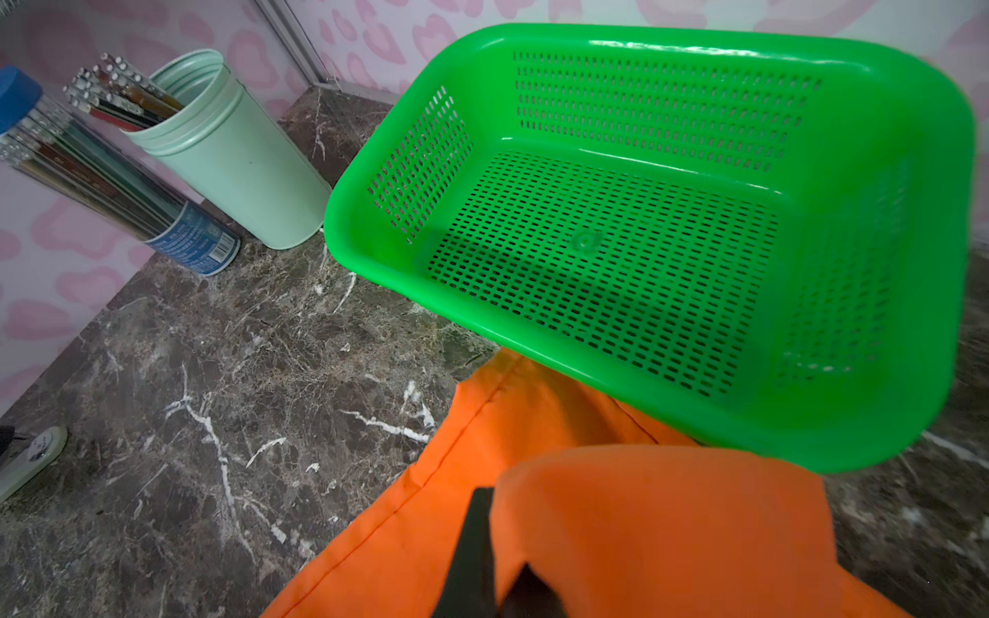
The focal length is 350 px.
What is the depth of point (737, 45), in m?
0.245
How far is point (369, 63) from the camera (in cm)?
50.9
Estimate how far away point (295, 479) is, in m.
0.300
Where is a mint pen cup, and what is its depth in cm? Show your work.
Location: (221, 144)
Endpoints: (202, 195), (265, 113)
Apparent size = sqrt((265 - 202)^2 + (195 - 113)^2) = 103 px
Actual size: about 9.9 cm
Depth = focal length * actual size / apparent size = 350 * 9.9 / 103 = 33.6 cm
